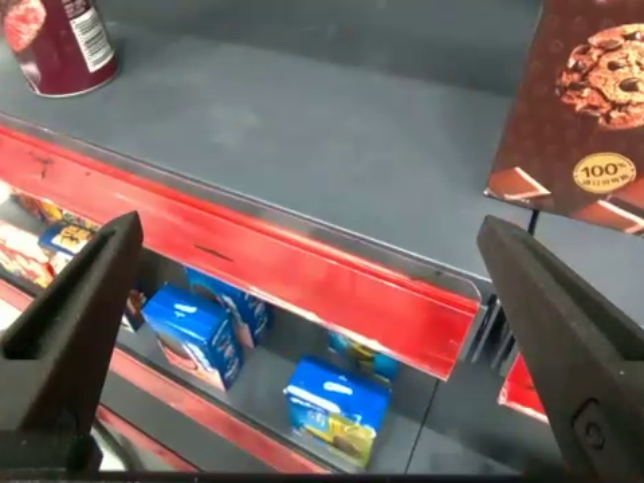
<question>Straight-line distance, point (18, 444) to the brown box at (620, 109), in m? Return JSON.</question>
<answer>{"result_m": 0.196}</answer>
<question>Give the pixel coordinates of the standing can. Return JSON.</question>
<answer>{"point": [57, 39]}</answer>
